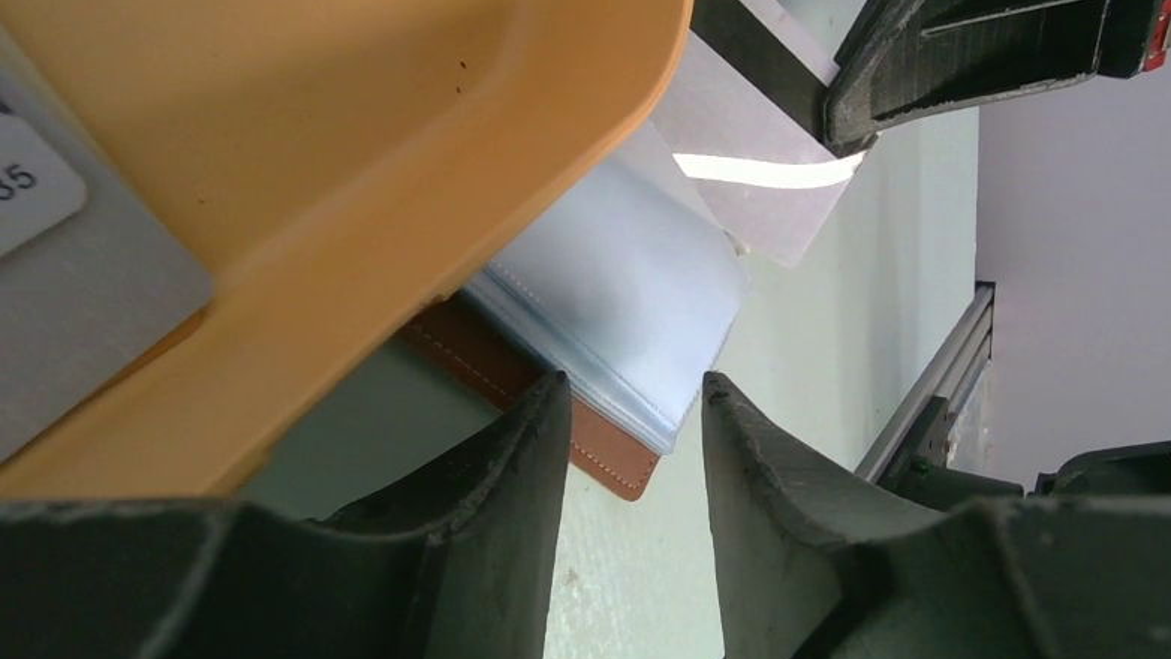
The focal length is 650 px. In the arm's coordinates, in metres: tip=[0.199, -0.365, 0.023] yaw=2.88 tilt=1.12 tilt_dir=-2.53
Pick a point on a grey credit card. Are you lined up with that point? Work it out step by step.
Grey credit card: pixel (104, 282)
Spot straight below the gripper: (612, 384)
Gap right in the image ≈ -0.092 m
Gap up in the image ≈ 0.029 m
Image right, in the arm's axes = (cos(yaw), sin(yaw)) = (cos(2.88), sin(2.88)) = (-0.966, 0.259)
Image up, in the arm's axes = (-sin(yaw), cos(yaw)) = (-0.259, -0.966)
Move = gap right × image right + gap up × image up = -0.092 × (-0.966, 0.259) + 0.029 × (-0.259, -0.966) = (0.081, -0.052) m
Target = tip + move = (0.199, -0.365) + (0.081, -0.052) = (0.280, -0.417) m
Length of the move = √(0.081² + (-0.052)²) = 0.096 m
Lined up (within 0.02 m)? 0.096 ≥ 0.02, so no
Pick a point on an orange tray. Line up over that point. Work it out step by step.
Orange tray: pixel (346, 105)
Spot straight below the gripper: (612, 384)
Gap right in the image ≈ -0.057 m
Gap up in the image ≈ 0.057 m
Image right, in the arm's axes = (cos(yaw), sin(yaw)) = (cos(2.88), sin(2.88)) = (-0.966, 0.259)
Image up, in the arm's axes = (-sin(yaw), cos(yaw)) = (-0.259, -0.966)
Move = gap right × image right + gap up × image up = -0.057 × (-0.966, 0.259) + 0.057 × (-0.259, -0.966) = (0.040, -0.070) m
Target = tip + move = (0.199, -0.365) + (0.040, -0.070) = (0.239, -0.435) m
Length of the move = √(0.040² + (-0.070)²) = 0.081 m
Lined up before moving (within 0.02 m)? 0.081 ≥ 0.02, so no
